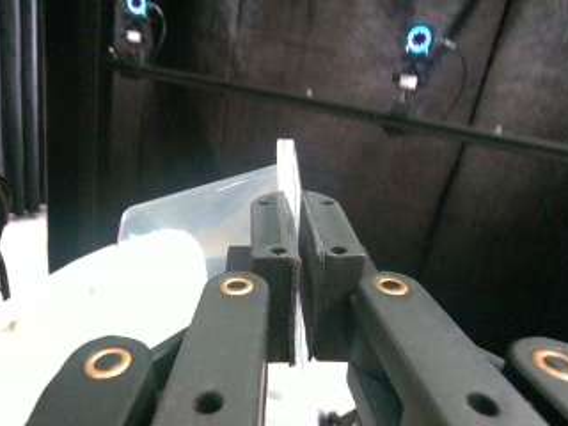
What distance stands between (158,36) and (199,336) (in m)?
1.426

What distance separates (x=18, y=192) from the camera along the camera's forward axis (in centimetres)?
217.4

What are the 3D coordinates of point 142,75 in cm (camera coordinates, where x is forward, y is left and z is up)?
(125.9, 47.5, 46.2)

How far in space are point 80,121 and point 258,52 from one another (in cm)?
65.5

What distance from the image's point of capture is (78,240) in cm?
140.3

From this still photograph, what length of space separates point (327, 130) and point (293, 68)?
0.215 metres

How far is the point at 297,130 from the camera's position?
4.010 ft

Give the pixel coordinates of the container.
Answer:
[206, 220]

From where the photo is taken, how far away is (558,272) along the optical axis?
1087 mm

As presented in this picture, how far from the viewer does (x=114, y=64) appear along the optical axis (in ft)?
4.141

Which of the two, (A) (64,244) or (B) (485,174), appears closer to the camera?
(B) (485,174)

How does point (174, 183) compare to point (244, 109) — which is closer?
point (244, 109)

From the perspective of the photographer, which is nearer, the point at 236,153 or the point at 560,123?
the point at 560,123

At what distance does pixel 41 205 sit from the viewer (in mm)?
2310

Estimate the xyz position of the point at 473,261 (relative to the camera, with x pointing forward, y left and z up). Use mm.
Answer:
(1154, -544, -142)

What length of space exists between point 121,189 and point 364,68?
976 millimetres

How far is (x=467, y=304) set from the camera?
46.58 inches

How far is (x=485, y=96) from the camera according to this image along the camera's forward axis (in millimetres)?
1040
